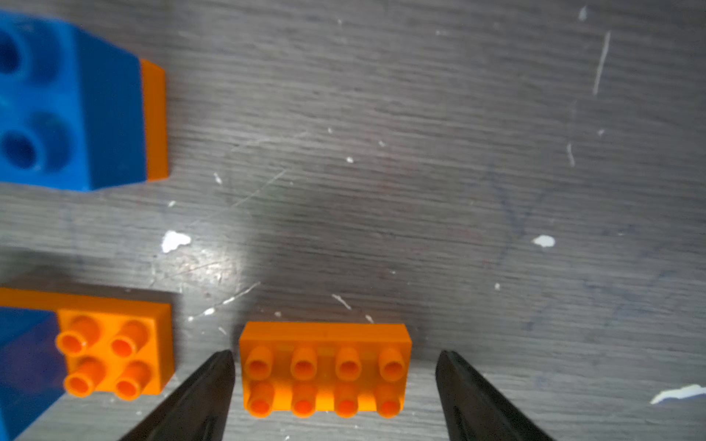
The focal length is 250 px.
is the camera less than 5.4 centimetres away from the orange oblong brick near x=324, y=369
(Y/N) N
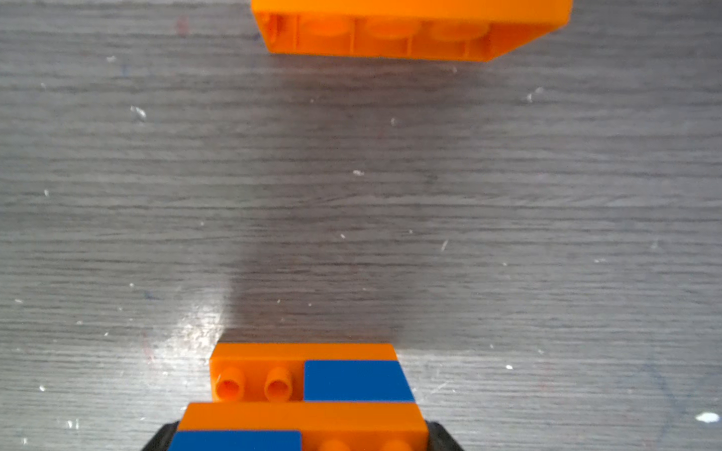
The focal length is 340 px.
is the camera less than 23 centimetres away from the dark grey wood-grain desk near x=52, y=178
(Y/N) Y
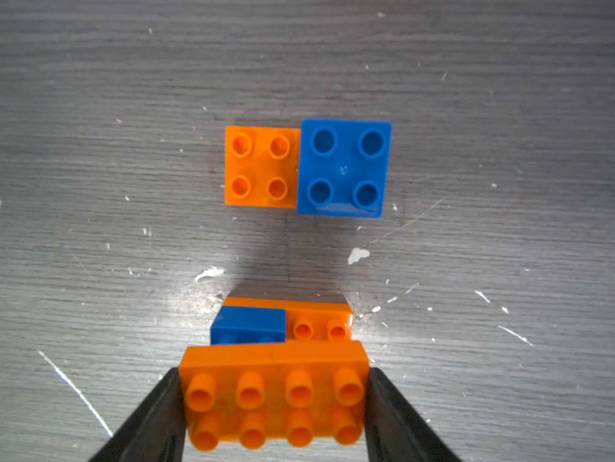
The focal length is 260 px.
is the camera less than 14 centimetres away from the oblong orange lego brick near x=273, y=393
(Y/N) Y
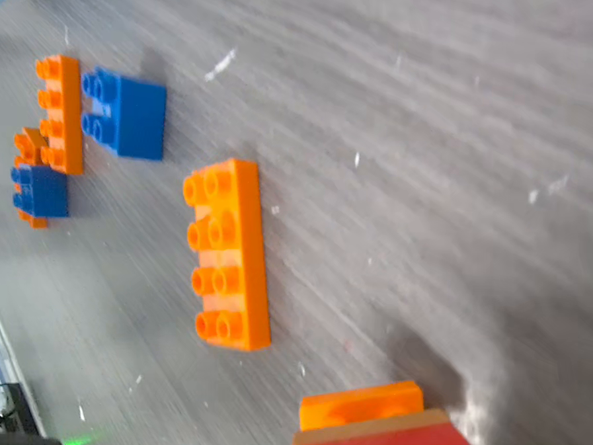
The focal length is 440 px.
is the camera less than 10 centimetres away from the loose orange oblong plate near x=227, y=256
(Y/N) N
